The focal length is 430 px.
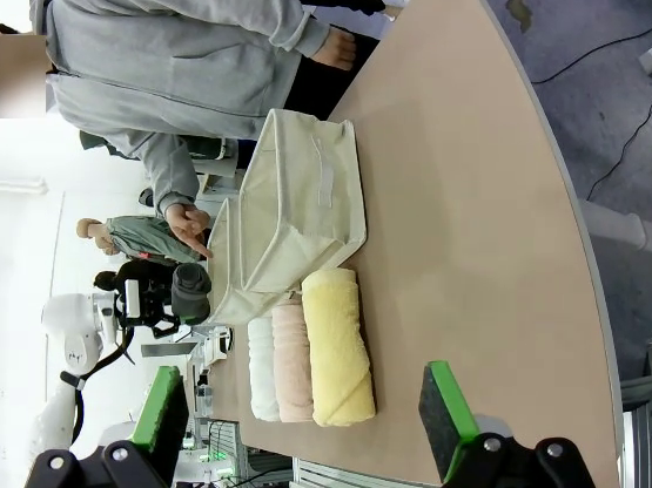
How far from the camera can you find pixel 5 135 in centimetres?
377.7

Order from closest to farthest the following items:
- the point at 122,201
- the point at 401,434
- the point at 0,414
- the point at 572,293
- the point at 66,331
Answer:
the point at 572,293, the point at 401,434, the point at 66,331, the point at 0,414, the point at 122,201

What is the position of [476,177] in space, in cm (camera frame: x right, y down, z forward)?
(15.1, -6.8, 40.7)

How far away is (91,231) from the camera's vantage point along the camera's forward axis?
9.455 feet

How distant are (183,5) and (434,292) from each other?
591mm

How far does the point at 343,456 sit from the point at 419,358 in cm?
25.4

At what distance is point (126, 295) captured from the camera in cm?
79.7

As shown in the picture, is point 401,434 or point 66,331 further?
point 66,331

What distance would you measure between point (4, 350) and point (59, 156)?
2.428m

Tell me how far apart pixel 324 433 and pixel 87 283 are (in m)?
4.933

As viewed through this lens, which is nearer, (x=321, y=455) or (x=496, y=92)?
(x=496, y=92)

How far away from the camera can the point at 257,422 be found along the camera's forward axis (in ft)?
3.444

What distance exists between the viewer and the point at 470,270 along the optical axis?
404mm

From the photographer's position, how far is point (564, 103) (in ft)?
3.845

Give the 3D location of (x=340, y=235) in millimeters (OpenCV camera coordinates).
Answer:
(20, -12, 587)

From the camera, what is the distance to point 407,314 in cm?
49.5

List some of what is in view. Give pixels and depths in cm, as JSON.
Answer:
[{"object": "yellow towel", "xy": [340, 350], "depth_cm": 53.8}]

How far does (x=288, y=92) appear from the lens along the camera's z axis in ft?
2.703
